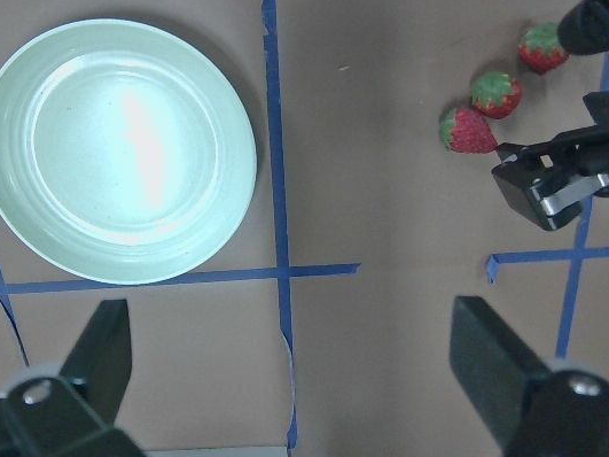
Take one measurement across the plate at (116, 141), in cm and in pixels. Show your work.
True span ≈ 19.5 cm
Edge pixels: (116, 20), (116, 283)
Apparent span = 283 − 20 = 263 px
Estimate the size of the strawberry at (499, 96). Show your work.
True span ≈ 3.2 cm
Edge pixels: (476, 81), (516, 107)
Apparent span = √((516 − 476)² + (107 − 81)²) = 48 px
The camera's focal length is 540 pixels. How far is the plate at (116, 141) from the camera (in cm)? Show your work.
Distance from the camera = focal length × true span / apparent span = 540 × 19.5 / 263 = 40.0 cm
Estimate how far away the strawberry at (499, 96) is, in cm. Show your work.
Distance from the camera = focal length × true span / apparent span = 540 × 3.2 / 48 = 36.0 cm
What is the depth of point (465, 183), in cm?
41.1
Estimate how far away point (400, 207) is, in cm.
41.8
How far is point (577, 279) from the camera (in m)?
0.440
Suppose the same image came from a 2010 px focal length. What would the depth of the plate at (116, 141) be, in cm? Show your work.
Distance from the camera = focal length × true span / apparent span = 2010 × 19.5 / 263 = 149.0 cm
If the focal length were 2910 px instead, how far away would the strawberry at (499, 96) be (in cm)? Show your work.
Distance from the camera = focal length × true span / apparent span = 2910 × 3.2 / 48 = 194.0 cm
